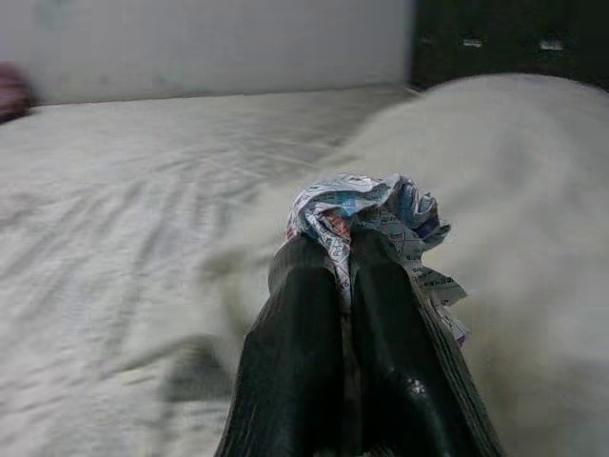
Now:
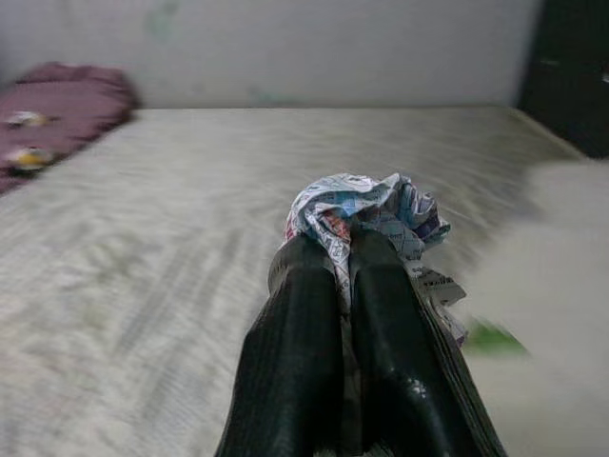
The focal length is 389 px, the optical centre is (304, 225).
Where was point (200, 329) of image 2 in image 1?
[93, 248]
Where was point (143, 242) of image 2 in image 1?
[36, 196]
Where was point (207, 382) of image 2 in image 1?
[98, 281]
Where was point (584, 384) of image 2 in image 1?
[392, 155]
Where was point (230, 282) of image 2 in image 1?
[128, 214]
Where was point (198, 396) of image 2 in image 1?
[87, 291]
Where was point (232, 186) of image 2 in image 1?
[137, 152]
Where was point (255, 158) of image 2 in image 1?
[161, 131]
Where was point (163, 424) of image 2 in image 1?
[47, 314]
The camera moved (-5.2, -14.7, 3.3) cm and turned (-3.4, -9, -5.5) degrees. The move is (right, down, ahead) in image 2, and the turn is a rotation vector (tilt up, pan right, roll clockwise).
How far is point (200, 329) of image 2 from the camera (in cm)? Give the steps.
In image 1: (93, 248)
Lens distortion: small
Corrected for the turn = (93, 248) rotated by (3.4, 9, 5.5) degrees = (166, 208)
Parallax in y = 208 - 329 = -121 px
Pixels from centre = 208 - 225 = -17 px
Depth = (focal length · move down - pixels from centre · move ahead) / parallax = (389 · (-14.7) - (-17) · 3.3) / (-121) = (-5718.3 - (-56.1)) / (-121) = -5662.2 / (-121) = 46.8 cm
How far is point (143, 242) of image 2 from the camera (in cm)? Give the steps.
In image 1: (36, 196)
Lens distortion: small
Corrected for the turn = (36, 196) rotated by (3.4, 9, 5.5) degrees = (121, 155)
Parallax in y = 155 - 242 = -87 px
Pixels from centre = 155 - 225 = -70 px
Depth = (focal length · move down - pixels from centre · move ahead) / parallax = (389 · (-14.7) - (-70) · 3.3) / (-87) = (-5718.3 - (-231)) / (-87) = -5487.3 / (-87) = 63.1 cm
